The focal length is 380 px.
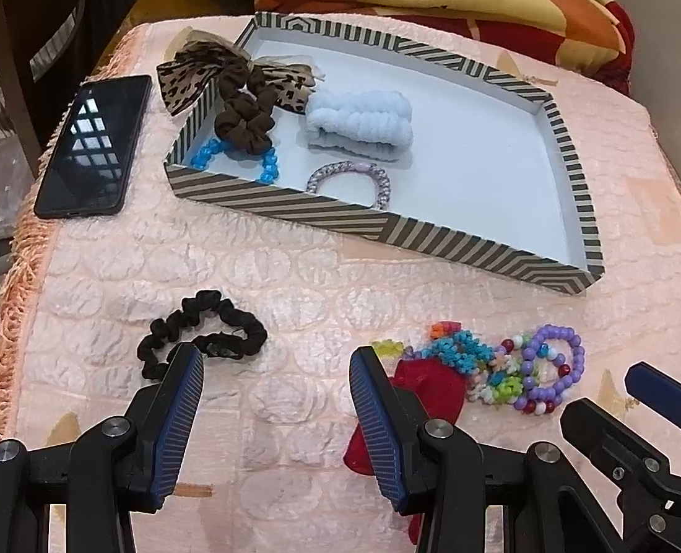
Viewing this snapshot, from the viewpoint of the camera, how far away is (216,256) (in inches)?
9.18

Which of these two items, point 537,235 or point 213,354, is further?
point 537,235

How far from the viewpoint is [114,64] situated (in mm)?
288

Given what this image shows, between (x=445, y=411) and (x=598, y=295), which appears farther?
(x=598, y=295)

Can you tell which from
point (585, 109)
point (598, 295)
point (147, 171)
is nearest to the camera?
point (147, 171)

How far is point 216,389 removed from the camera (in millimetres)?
199

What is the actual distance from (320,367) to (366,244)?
8.8cm

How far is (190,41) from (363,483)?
1.028 feet

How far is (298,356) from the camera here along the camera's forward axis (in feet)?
0.708

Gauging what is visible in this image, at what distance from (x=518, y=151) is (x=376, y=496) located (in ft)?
1.049

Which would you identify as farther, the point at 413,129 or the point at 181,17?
the point at 181,17

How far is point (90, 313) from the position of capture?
0.650 feet

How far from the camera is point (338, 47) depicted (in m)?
0.342

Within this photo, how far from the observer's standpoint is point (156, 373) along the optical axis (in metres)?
0.186

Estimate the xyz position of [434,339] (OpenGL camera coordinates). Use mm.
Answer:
(59, -39, -233)

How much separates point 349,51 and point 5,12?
35.3cm

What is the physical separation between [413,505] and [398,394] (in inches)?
1.29

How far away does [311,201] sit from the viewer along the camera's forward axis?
0.738ft

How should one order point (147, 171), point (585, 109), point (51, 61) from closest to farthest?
point (147, 171) < point (51, 61) < point (585, 109)

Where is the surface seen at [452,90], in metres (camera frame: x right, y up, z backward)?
(0.124, 0.189, -0.353)

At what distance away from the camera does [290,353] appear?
217 mm

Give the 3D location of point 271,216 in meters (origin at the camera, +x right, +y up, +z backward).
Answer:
(-0.045, 0.040, -0.249)

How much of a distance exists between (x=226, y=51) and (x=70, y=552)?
0.996 ft
